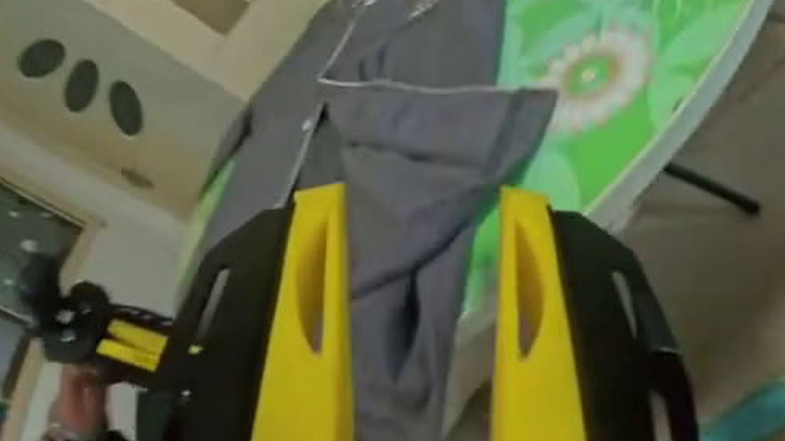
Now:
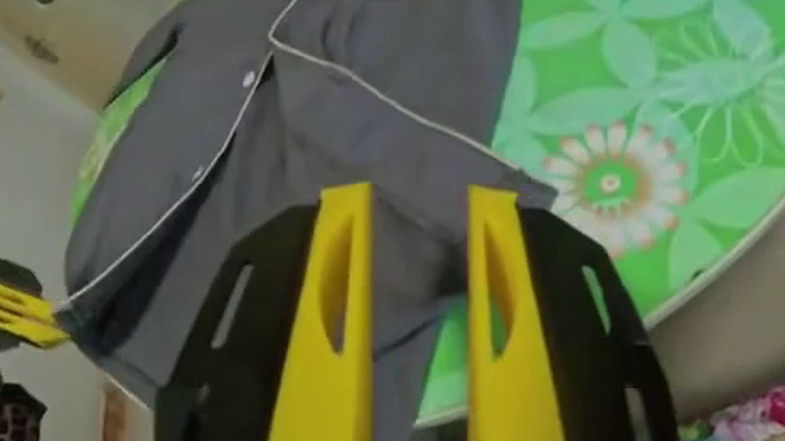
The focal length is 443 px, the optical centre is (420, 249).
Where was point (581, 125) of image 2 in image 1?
[560, 47]
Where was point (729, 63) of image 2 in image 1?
out of view
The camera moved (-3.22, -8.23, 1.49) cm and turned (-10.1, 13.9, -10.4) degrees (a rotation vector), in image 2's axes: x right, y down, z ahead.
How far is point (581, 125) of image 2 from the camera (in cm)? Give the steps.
Same point in image 1: (560, 47)
Lens distortion: too large to triangulate
Depth by eye ≈ 21.1 cm
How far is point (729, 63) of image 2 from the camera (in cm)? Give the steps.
Same point in image 1: out of view, so can't triangulate
Depth by eye ≈ 18.0 cm
